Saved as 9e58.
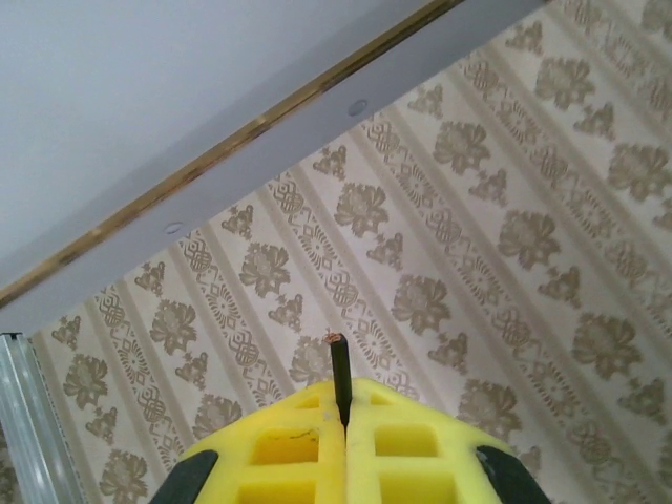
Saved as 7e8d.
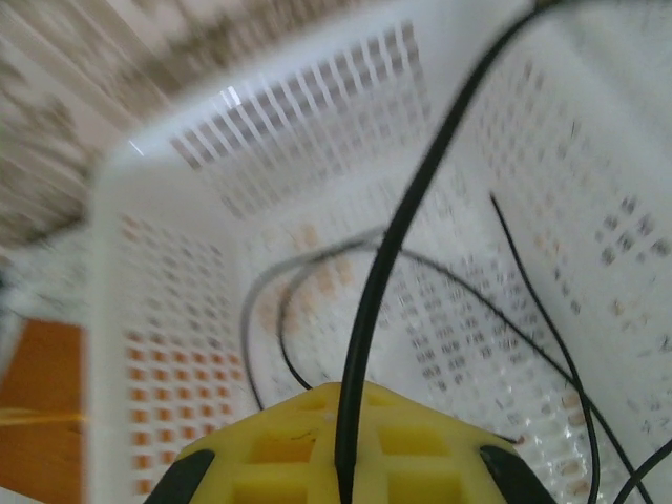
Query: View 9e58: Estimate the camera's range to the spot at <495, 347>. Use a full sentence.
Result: The spot at <495, 347> is at a depth of 44.6 cm.
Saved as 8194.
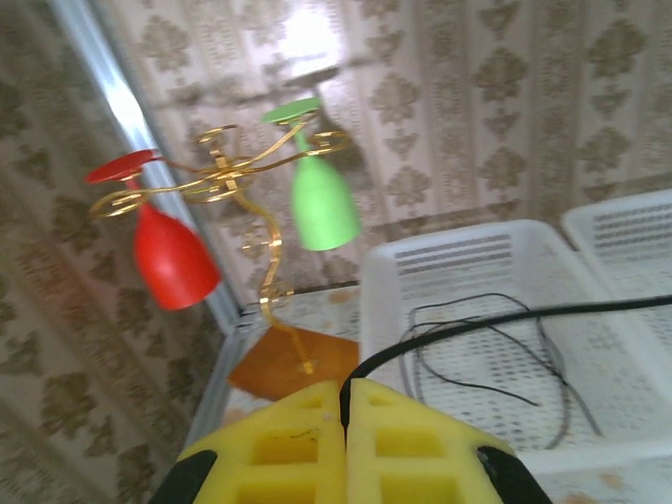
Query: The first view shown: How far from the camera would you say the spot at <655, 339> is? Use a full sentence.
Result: In camera coordinates, the spot at <655, 339> has a depth of 41.8 cm.
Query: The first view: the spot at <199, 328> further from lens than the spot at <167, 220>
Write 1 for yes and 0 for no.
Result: 0
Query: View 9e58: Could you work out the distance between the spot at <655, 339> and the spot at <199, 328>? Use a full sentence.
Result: A straight line from the spot at <655, 339> to the spot at <199, 328> would be 51.3 cm long.
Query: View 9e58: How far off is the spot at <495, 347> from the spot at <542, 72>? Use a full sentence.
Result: The spot at <495, 347> lies at a distance from the spot at <542, 72> of about 33.2 cm.
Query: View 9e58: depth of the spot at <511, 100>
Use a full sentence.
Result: The distance between the lens and the spot at <511, 100> is 49.0 cm.
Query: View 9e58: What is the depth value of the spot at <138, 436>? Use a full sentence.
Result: Looking through the camera, the spot at <138, 436> is about 50.6 cm away.
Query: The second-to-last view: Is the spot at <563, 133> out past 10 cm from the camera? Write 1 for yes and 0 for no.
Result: 1
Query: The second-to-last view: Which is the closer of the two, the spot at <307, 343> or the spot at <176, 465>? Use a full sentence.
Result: Between the spot at <176, 465> and the spot at <307, 343>, the nearer to the camera turns out to be the spot at <176, 465>.
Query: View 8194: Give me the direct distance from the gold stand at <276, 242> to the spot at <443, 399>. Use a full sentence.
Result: The actual distance between the gold stand at <276, 242> and the spot at <443, 399> is close to 27.2 cm.
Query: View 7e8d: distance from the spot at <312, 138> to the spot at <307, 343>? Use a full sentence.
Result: As the crow flies, the spot at <312, 138> to the spot at <307, 343> is 13.9 cm.
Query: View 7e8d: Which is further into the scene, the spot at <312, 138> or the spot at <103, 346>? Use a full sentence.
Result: For the spot at <312, 138> versus the spot at <103, 346>, the deeper object is the spot at <312, 138>.
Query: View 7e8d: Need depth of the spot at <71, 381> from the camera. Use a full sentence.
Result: The z-distance from the camera to the spot at <71, 381> is 30.5 cm.
